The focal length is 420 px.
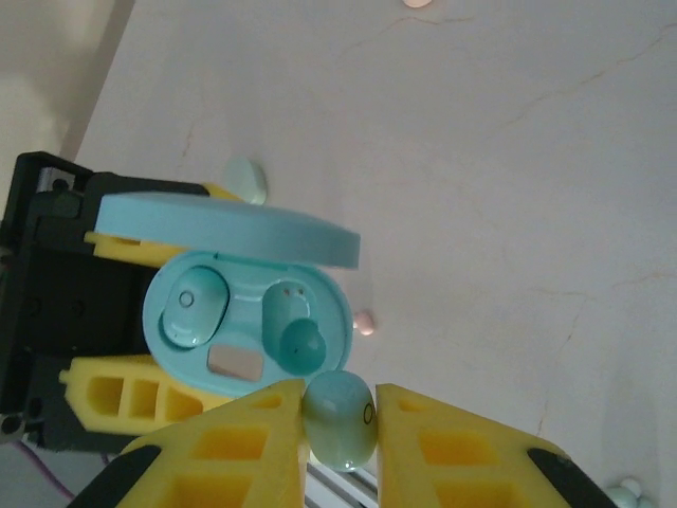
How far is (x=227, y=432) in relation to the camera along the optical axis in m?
0.07

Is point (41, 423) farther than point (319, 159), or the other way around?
point (319, 159)

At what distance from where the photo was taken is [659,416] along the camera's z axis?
0.982ft

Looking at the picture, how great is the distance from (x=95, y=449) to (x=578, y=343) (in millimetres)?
331

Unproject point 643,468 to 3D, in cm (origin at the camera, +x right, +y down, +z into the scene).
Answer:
(22.4, 15.6, 30.0)

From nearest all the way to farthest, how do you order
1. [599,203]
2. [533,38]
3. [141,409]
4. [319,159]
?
[141,409], [599,203], [533,38], [319,159]

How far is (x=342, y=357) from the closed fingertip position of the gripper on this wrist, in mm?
18

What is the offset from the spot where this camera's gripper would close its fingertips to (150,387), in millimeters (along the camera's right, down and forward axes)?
(-55, 5, 26)

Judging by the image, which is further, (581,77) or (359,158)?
(359,158)

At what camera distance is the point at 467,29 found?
0.39 meters

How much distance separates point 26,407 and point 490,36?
1.384ft

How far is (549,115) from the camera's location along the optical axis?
1.144 ft

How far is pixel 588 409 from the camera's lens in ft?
1.04

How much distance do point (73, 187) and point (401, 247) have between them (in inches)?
11.40

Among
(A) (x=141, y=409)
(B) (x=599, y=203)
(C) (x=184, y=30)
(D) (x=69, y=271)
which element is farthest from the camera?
(C) (x=184, y=30)

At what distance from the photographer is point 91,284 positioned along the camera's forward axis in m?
0.15

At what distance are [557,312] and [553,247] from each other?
0.174 ft

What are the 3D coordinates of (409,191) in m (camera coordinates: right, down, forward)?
(0.069, -0.059, 0.393)

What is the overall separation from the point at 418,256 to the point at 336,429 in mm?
314

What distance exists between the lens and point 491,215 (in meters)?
0.36

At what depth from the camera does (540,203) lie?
346 millimetres

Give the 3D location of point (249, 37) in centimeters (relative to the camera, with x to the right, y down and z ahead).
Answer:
(-10.4, -25.8, 49.2)

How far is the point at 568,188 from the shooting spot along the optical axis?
33.8 centimetres

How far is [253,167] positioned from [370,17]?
198mm

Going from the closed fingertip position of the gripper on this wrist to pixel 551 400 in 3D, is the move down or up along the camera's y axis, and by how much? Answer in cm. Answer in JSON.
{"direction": "down", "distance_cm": 8.3}

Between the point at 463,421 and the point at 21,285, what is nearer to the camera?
the point at 463,421

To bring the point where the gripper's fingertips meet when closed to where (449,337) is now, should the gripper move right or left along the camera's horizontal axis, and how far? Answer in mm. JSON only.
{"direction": "right", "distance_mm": 98}
